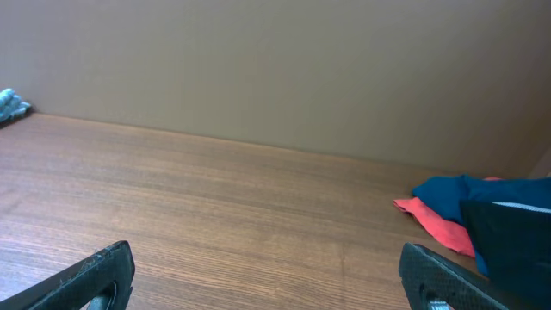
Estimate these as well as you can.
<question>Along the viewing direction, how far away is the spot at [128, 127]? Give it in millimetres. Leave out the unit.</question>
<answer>639</answer>
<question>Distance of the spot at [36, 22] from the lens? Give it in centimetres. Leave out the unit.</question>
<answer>56.1</answer>
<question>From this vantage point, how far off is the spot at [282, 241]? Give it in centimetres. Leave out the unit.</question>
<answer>36.3</answer>
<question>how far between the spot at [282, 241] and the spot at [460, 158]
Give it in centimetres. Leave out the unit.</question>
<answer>45.8</answer>
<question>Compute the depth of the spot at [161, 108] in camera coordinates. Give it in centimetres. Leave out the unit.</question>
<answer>61.5</answer>
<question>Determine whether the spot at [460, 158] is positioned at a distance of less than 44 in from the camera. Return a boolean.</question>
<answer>True</answer>
